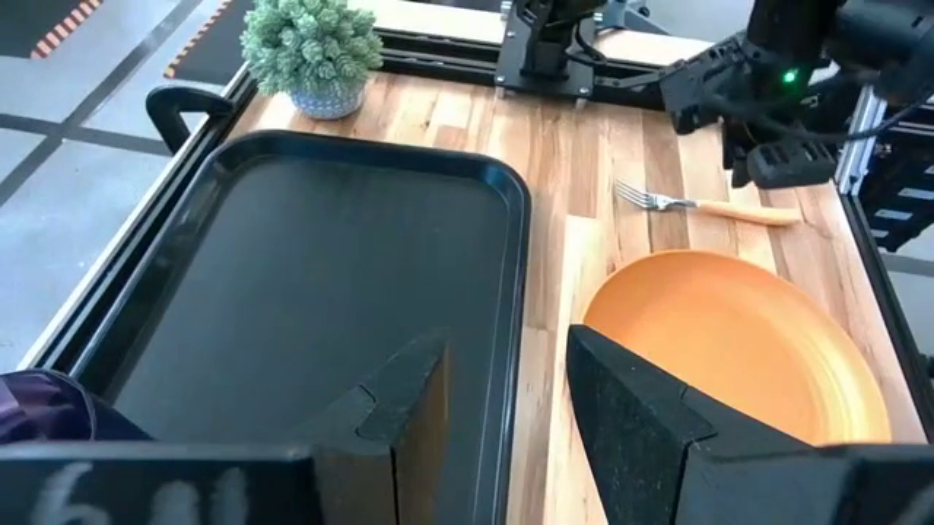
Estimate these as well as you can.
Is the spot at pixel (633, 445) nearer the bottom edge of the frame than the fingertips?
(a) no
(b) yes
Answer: (b) yes
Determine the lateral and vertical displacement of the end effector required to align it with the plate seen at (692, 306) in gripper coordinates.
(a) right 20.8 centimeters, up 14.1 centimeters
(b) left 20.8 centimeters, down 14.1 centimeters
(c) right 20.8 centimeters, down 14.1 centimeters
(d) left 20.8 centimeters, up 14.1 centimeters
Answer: (c) right 20.8 centimeters, down 14.1 centimeters
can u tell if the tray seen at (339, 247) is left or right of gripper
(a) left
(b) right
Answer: (a) left
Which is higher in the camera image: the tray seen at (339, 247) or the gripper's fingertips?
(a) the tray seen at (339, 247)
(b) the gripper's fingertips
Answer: (a) the tray seen at (339, 247)
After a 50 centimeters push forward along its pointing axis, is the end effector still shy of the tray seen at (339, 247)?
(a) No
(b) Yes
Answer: (a) No
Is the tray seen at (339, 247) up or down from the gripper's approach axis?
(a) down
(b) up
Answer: (a) down
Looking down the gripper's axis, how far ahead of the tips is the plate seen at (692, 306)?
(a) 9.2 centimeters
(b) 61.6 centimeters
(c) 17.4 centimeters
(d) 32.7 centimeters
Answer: (d) 32.7 centimeters
